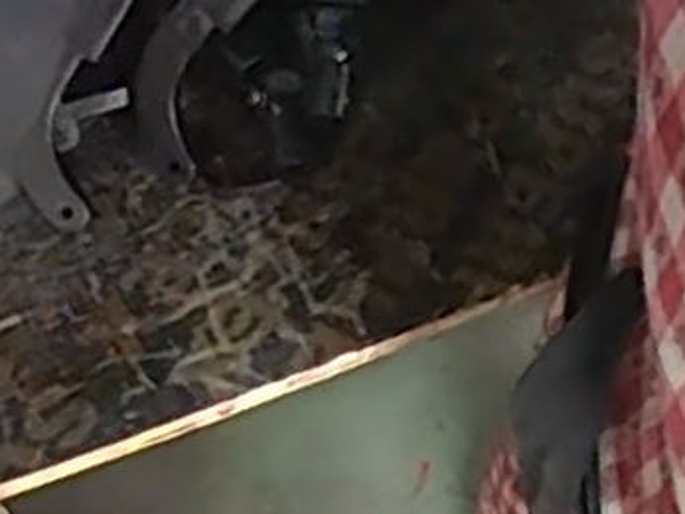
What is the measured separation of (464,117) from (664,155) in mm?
418

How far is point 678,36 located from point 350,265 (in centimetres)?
38.5

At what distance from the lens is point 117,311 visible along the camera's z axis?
0.611 metres

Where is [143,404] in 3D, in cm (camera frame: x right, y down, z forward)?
(-8.5, 6.5, 58.8)

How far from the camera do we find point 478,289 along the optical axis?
0.602m

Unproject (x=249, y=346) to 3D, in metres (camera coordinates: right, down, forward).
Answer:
(-0.040, 0.040, 0.595)

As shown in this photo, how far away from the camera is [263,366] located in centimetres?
59.0

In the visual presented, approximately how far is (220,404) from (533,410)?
0.221 metres

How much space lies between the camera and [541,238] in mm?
614

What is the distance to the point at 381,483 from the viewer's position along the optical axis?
4.328 feet

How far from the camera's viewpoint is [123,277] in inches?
24.39

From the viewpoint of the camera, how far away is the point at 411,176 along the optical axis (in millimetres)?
635

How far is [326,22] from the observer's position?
0.624 metres

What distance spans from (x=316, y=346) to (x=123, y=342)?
0.283ft

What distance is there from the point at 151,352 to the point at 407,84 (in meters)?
0.180

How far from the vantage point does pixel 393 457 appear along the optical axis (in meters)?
1.320

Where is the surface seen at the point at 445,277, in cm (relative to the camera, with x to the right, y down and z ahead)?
(4.9, 1.0, 60.8)
